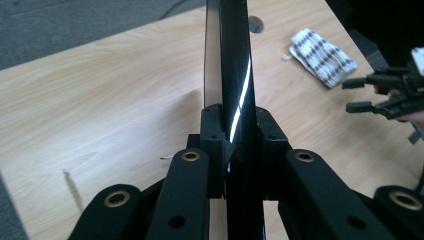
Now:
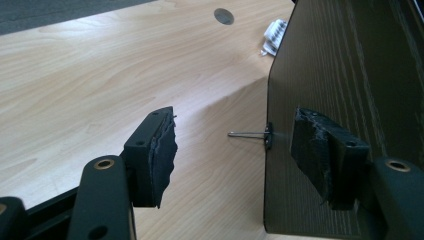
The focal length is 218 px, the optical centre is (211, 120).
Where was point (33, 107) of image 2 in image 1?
[93, 111]
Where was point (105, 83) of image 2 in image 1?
[146, 91]
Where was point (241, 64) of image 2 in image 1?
[265, 74]
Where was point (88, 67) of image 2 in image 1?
[133, 77]
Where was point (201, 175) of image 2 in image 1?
hidden
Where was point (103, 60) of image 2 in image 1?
[145, 70]
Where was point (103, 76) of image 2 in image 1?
[145, 85]
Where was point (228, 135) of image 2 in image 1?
hidden
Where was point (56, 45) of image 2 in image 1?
[109, 57]
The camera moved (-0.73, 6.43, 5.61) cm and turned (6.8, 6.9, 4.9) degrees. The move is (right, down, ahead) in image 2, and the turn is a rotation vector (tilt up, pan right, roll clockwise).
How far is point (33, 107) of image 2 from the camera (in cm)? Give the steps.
Same point in image 1: (93, 111)
Lens distortion: small
Corrected for the turn = (93, 111) rotated by (-6.8, -6.9, -4.9) degrees = (57, 149)
Parallax in y = 149 - 107 = 42 px
Pixels from centre = 149 - 120 = 29 px
Depth = (focal length * move down - pixels from centre * move ahead) / parallax = (218 * 6.43 - 29 * 5.61) / 42 = (1401.74 - 162.69) / 42 = 1239.05 / 42 = 29.5 cm
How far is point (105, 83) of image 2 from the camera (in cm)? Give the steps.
Same point in image 1: (146, 91)
Lens distortion: small
Corrected for the turn = (146, 91) rotated by (-6.8, -6.9, -4.9) degrees = (116, 123)
Parallax in y = 123 - 83 = 40 px
Pixels from centre = 123 - 120 = 3 px
Depth = (focal length * move down - pixels from centre * move ahead) / parallax = (218 * 6.43 - 3 * 5.61) / 40 = (1401.74 - 16.83) / 40 = 1384.91 / 40 = 34.6 cm
